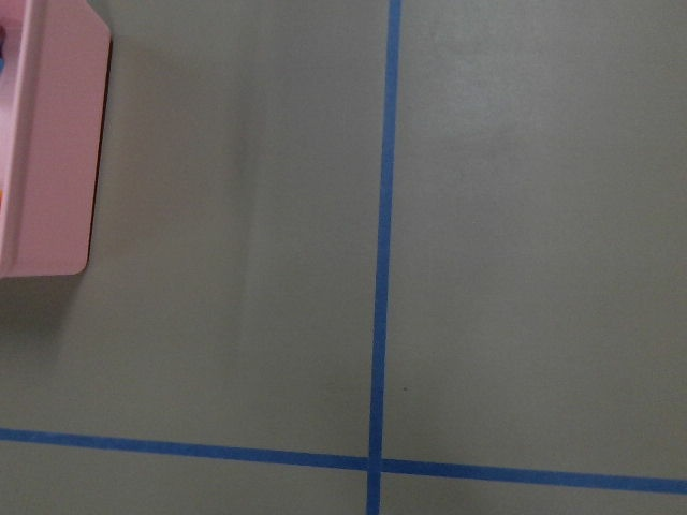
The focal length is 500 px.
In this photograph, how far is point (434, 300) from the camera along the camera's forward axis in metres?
0.381

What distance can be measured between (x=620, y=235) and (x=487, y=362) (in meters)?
0.136

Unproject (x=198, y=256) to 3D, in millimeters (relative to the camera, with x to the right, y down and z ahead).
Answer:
(-121, 1, 410)

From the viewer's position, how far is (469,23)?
402mm

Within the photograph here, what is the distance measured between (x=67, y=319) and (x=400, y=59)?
1.161ft

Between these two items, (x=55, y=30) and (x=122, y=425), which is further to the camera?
(x=122, y=425)

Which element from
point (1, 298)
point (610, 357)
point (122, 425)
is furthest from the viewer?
point (1, 298)

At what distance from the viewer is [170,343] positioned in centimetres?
40.5

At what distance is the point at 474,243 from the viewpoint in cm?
38.2

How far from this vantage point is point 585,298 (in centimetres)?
36.7

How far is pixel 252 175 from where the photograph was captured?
41.2 centimetres

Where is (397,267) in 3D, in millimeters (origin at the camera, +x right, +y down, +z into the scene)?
(41, 9, 388)

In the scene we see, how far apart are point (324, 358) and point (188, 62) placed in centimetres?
28.0

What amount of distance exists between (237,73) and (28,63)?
0.154 meters

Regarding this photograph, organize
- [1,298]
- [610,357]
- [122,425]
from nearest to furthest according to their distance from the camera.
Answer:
[610,357] → [122,425] → [1,298]

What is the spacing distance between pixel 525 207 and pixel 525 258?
39 mm

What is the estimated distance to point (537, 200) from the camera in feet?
1.245

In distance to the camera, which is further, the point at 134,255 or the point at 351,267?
the point at 134,255

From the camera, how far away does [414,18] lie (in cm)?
40.9

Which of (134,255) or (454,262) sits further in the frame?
(134,255)

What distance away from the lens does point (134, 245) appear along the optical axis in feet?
1.374

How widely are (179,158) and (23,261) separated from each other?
144 millimetres

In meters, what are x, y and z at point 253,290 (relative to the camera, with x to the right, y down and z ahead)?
(-0.073, 0.028, 0.401)
